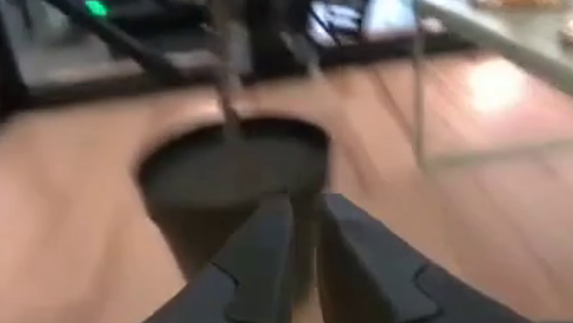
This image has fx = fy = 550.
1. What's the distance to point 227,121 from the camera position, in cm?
31.3 centimeters
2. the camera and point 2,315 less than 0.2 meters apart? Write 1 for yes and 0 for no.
0
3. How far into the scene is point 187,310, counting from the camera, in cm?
6.1 centimeters
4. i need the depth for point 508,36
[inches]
11.9 inches
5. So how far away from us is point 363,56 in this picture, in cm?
75.8 centimeters
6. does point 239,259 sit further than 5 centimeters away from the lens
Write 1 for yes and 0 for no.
1
